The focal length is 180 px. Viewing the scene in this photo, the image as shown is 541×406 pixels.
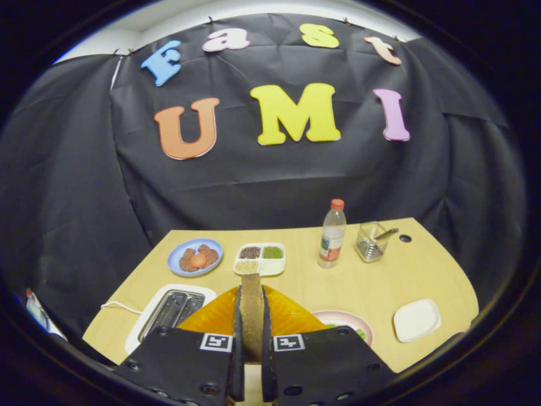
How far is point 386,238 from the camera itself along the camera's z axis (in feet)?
1.383

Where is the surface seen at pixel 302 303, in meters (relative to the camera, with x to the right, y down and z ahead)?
(0.082, 0.274, 0.368)

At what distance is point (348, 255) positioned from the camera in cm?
51.7

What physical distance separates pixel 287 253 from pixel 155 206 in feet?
2.280

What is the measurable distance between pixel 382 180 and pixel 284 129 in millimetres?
538

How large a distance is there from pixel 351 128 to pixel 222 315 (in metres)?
0.836

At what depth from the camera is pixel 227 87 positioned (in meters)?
0.619

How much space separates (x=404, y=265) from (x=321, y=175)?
0.534 metres

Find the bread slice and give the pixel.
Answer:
(252, 307)

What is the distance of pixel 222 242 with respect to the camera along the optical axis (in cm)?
65.1

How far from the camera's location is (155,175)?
0.726 meters

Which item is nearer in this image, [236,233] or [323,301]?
[323,301]

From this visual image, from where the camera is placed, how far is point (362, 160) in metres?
0.721

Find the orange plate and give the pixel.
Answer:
(288,316)

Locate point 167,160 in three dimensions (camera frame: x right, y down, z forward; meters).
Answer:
(-0.473, -0.231, 0.725)

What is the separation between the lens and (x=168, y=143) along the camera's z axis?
2.276 feet

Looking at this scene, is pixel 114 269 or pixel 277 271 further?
pixel 114 269

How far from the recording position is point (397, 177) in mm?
737

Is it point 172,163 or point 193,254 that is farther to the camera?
point 172,163
